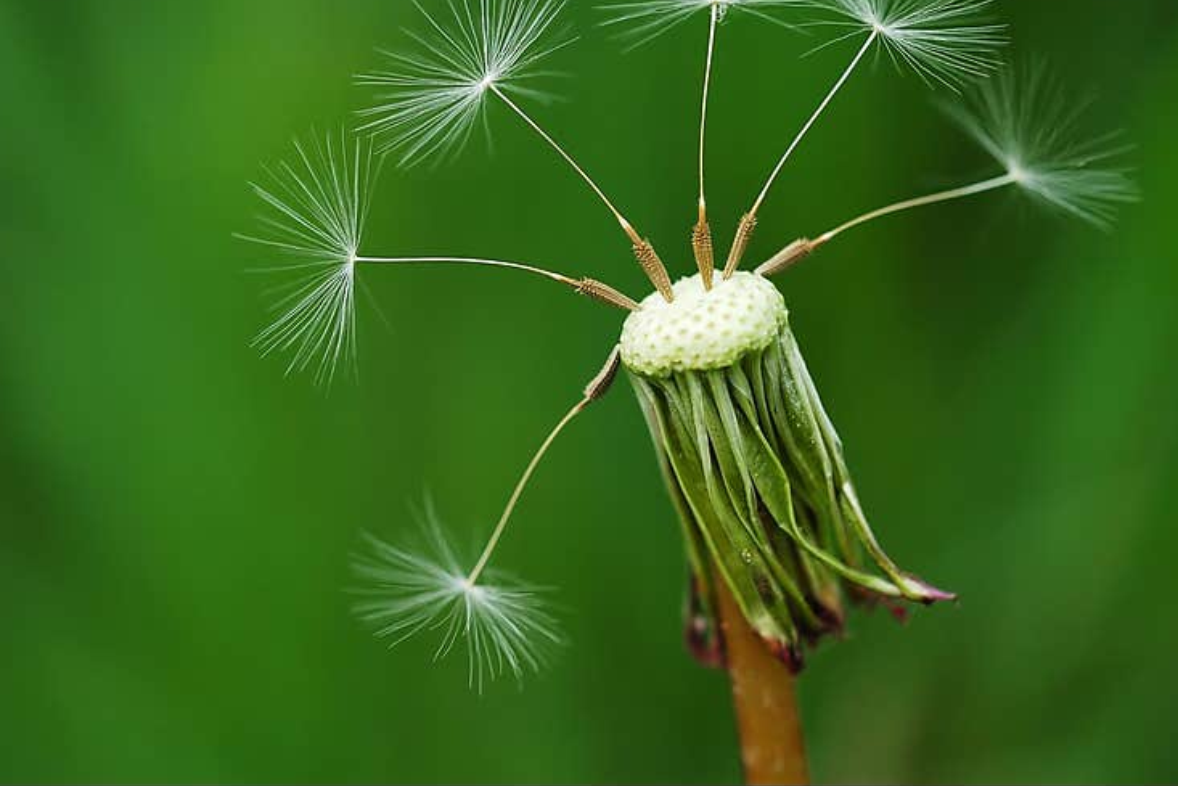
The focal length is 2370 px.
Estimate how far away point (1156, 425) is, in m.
0.169
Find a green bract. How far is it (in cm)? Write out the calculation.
Location: (756, 466)
Opposite edges: (682, 283), (820, 634)
Size in the image = sqrt((820 - 682)^2 + (634 - 283)^2) = 377 px
Real size: about 1.9 cm
Depth = focal length * real size / size in the image = 2370 * 1.9 / 377 = 11.9 cm
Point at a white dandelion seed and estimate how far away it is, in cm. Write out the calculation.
Location: (335, 254)
Opposite edges: (235, 235), (630, 309)
Size in the image = sqrt((630 - 235)^2 + (309 - 235)^2) = 402 px
Real size: about 2.3 cm
Depth = focal length * real size / size in the image = 2370 * 2.3 / 402 = 13.6 cm
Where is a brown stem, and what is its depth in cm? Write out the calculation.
Location: (760, 703)
Opposite edges: (717, 576), (786, 785)
Size in the image = sqrt((786 - 717)^2 + (785 - 576)^2) = 220 px
Real size: about 1.2 cm
Depth = focal length * real size / size in the image = 2370 * 1.2 / 220 = 12.9 cm
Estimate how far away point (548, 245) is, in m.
0.167
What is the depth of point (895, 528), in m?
0.176
